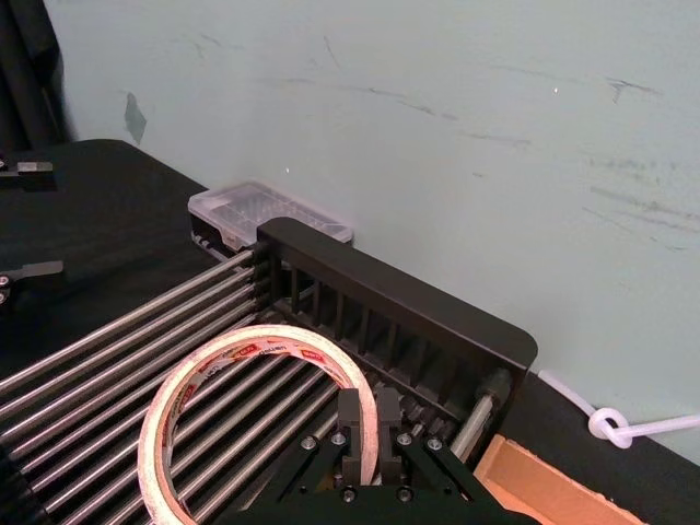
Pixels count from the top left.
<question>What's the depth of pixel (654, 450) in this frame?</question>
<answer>about 29.9 cm</answer>
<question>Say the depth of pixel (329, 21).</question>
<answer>about 34.9 cm</answer>
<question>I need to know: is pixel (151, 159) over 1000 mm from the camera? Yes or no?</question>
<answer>no</answer>
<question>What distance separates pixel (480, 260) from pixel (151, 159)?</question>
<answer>about 54.3 cm</answer>
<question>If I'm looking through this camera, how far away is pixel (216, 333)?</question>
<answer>about 33.2 cm</answer>
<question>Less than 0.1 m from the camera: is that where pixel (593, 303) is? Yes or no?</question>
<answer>no</answer>
